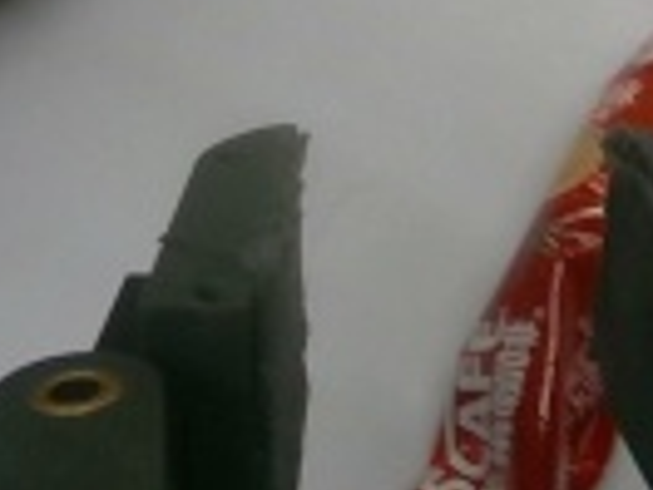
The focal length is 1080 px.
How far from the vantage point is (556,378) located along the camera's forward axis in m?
0.132

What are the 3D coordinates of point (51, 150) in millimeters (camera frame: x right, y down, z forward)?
(-43, -15, 169)

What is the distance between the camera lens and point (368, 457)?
14.4cm

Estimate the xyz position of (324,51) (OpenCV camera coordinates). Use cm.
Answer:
(0.0, -3.2, 17.7)

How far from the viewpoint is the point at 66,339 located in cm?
15.3

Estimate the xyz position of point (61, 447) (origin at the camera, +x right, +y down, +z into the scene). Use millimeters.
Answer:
(-15, 12, 65)

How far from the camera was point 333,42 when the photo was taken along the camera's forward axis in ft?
0.584

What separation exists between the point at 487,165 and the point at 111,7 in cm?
7.1

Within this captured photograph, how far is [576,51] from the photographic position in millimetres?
175

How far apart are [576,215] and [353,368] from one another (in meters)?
0.037

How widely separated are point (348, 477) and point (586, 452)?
0.030 metres

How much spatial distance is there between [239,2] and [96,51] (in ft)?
0.084

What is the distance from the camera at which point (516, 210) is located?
6.33 inches

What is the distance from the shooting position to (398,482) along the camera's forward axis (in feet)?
0.465

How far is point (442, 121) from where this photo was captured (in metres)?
0.169

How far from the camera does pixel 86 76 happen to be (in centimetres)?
17.6
